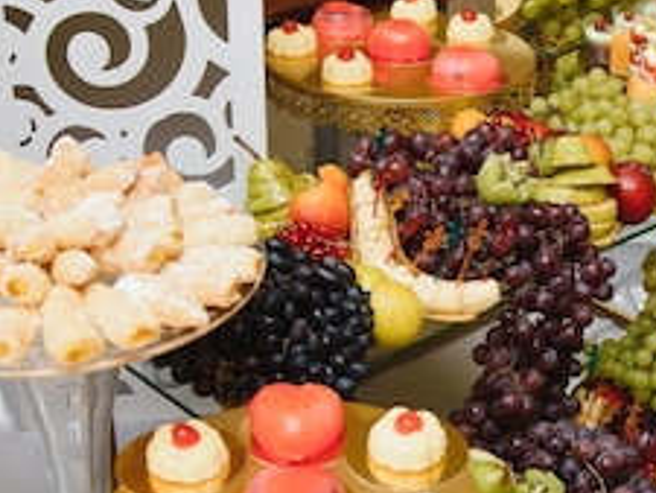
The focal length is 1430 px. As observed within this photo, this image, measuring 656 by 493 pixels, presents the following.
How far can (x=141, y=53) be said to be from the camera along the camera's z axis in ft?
4.37

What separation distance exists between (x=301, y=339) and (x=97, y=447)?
0.61 ft

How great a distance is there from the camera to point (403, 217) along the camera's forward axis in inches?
52.3

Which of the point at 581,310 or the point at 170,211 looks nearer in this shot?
the point at 170,211

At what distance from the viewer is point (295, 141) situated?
4053 millimetres

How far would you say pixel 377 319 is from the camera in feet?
4.10

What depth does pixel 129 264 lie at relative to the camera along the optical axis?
103 centimetres

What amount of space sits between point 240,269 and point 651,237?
3.12ft

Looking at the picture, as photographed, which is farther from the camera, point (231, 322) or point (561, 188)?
point (561, 188)

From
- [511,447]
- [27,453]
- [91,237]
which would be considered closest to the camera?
[91,237]

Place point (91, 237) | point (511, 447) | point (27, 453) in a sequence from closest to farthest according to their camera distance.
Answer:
point (91, 237), point (511, 447), point (27, 453)

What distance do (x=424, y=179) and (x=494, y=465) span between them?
0.28m

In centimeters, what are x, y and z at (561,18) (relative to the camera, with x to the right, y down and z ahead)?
(29, -29, 178)

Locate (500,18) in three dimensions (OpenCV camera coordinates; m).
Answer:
(0.22, -0.29, 1.80)

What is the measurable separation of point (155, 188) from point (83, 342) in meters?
0.20

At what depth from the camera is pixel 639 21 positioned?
1772 mm

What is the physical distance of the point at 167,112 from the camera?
1.38 metres

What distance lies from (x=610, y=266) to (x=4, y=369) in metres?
0.57

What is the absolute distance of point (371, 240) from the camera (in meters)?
1.32

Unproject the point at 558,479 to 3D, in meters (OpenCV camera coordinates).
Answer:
(0.20, 0.21, 1.25)

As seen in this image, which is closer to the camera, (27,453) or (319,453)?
(319,453)

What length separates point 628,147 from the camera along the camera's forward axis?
144 centimetres

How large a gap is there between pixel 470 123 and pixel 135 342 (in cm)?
59
